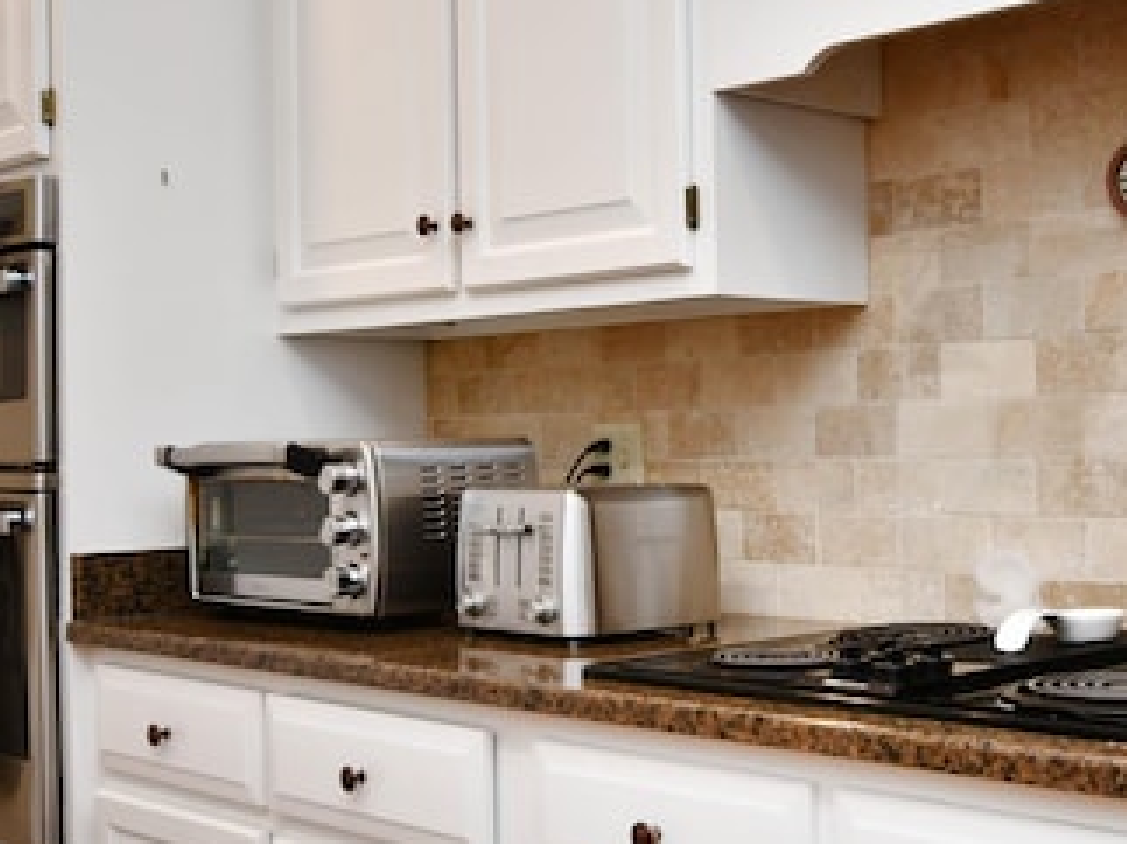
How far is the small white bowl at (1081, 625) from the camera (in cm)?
194.8
